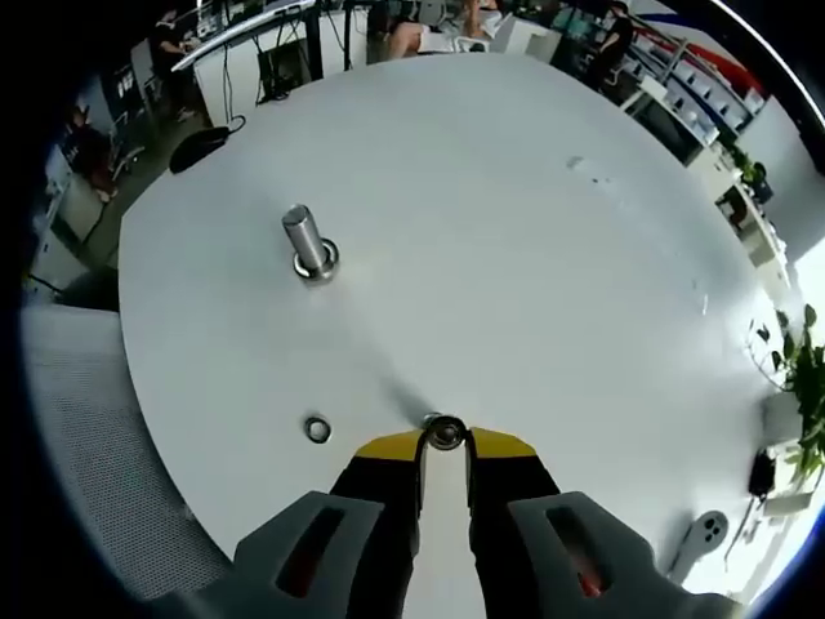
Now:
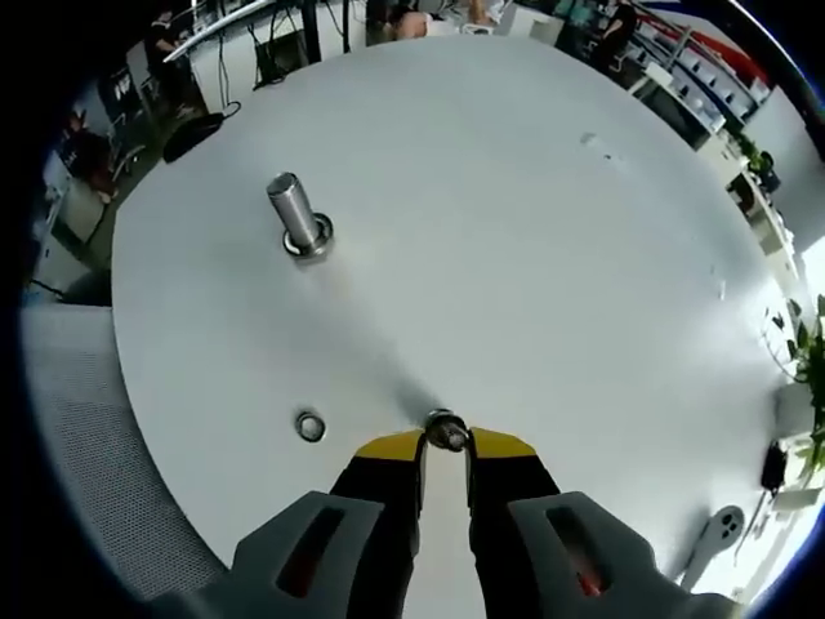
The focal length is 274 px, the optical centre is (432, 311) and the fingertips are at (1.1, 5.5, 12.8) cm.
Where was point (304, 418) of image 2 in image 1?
[312, 422]
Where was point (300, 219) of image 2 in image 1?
[311, 247]
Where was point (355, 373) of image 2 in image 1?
[358, 381]
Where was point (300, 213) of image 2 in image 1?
[311, 241]
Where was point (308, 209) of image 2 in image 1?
[317, 235]
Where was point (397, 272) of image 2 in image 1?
[395, 293]
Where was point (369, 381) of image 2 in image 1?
[371, 388]
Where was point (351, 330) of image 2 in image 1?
[354, 344]
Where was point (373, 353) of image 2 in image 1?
[374, 364]
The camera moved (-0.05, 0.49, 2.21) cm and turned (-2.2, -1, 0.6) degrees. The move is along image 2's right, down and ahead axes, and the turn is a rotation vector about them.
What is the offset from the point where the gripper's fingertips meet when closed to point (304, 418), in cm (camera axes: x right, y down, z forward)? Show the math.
In image 1: (312, 422)
Lens distortion: large, but it has little effect on this depth
Corrected for the turn = (312, 422) rotated by (2.2, 1, -0.6) degrees = (320, 410)
Parallax in x = 320 - 304 = 16 px
Pixels from centre = 320 - 432 = -112 px
Depth = (focal length * move right - pixels from centre * move ahead) / parallax = (274 * (-0.05) - (-112) * 2.21) / 16 = (-13.7 - (-247.52)) / 16 = 233.82 / 16 = 14.6 cm
Right of the camera ≈ -7.9 cm
Down from the camera ≈ 6.6 cm
Offset = (right, down, depth) - fingertips = (-7.9, 6.6, 14.6) - (1.1, 5.5, 12.8) = (-9.0, 1.1, 1.8) cm
Is that point where the fingertips would close? no
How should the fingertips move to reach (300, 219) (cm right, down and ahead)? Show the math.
In image 1: (311, 247)
Lens distortion: too large to triangulate
Estimated depth ≈ 13.7 cm
Right of the camera ≈ -7.5 cm
Down from the camera ≈ -5.2 cm
Offset = (right, down, depth) - fingertips = (-7.5, -5.2, 13.7) - (1.1, 5.5, 12.8) = (-8.6, -10.7, 0.9) cm
Is that point where the fingertips would close? no
